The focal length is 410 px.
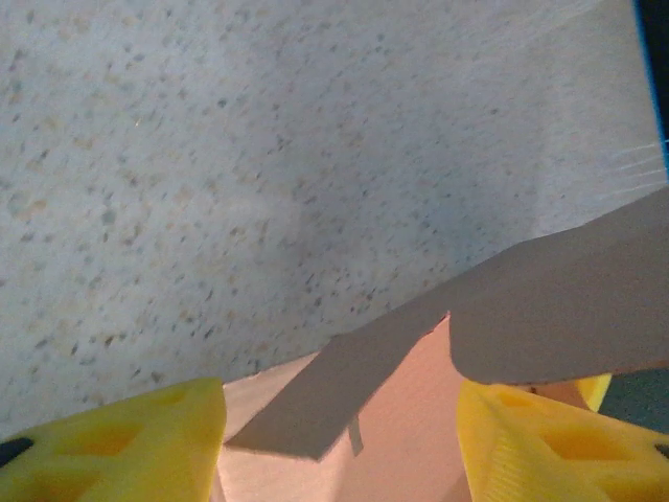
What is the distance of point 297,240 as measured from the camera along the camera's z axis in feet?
0.567

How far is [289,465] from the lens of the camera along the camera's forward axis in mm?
155

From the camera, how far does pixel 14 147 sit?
4.66 inches

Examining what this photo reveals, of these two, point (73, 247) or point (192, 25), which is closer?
point (73, 247)

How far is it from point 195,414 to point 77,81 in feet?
0.382

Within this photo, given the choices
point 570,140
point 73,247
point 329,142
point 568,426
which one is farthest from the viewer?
point 570,140

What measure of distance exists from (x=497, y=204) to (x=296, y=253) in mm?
162

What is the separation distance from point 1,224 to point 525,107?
33.1cm

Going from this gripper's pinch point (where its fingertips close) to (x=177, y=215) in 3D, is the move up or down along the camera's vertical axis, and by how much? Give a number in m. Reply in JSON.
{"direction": "up", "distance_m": 0.046}

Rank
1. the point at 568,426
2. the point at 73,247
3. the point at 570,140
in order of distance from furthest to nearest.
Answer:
the point at 570,140, the point at 73,247, the point at 568,426

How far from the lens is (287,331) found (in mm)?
164

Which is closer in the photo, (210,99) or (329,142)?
(210,99)

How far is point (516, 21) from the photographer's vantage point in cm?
32.6

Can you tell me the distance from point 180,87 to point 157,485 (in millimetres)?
135

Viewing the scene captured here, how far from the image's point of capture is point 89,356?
123mm

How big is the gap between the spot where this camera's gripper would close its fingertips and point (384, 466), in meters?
0.107

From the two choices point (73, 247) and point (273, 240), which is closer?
point (73, 247)

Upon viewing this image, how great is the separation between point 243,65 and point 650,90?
0.600m

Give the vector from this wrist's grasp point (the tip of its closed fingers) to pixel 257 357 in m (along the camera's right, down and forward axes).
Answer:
(-0.031, 0.006, 0.062)

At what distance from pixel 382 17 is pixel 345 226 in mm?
126

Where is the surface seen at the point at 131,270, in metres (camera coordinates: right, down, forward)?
(-0.067, 0.007, 0.133)

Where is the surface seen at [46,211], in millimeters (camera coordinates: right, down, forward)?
(-87, -12, 121)

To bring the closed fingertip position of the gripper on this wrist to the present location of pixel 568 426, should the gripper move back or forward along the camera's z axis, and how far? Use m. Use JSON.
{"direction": "back", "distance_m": 0.024}

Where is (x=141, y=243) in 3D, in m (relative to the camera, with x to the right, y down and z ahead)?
(-0.065, -0.002, 0.136)

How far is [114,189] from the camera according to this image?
0.133 metres

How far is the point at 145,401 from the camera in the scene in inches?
3.05

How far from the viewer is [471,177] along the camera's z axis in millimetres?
257
